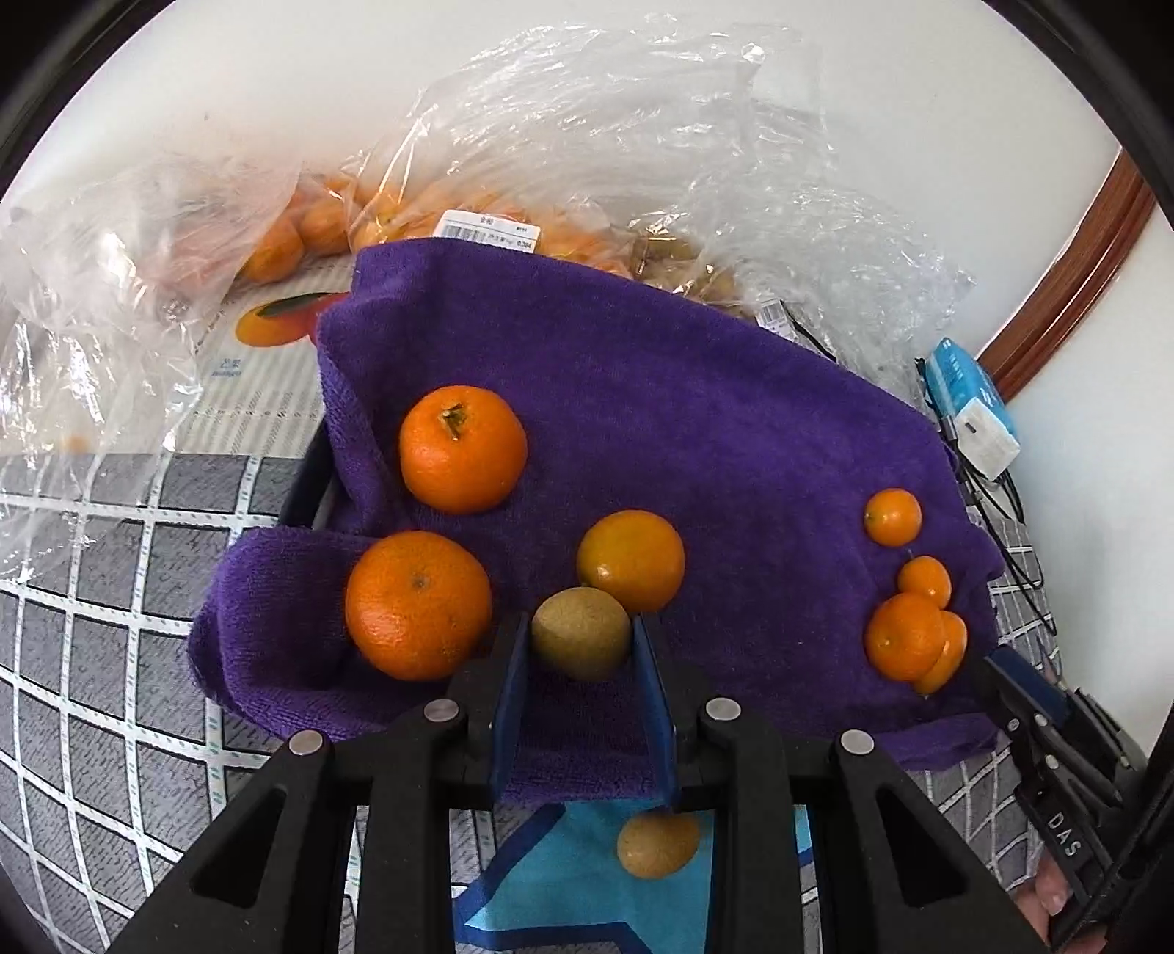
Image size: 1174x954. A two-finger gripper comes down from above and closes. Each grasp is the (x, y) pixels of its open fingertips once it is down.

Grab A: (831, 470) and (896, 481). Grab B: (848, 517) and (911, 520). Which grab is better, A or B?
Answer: B

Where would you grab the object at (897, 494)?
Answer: [[842, 503], [919, 538]]

